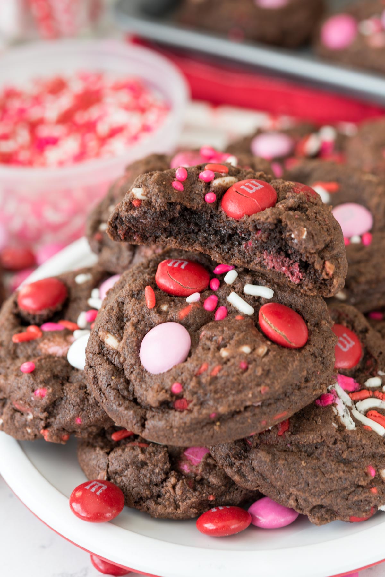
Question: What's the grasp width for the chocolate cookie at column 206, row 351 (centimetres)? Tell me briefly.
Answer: About 6.0cm across.

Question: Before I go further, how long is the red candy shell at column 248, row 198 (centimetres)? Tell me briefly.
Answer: Around 1.4cm, longest side.

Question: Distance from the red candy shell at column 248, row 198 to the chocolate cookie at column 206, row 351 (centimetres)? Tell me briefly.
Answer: Approximately 3.9cm.

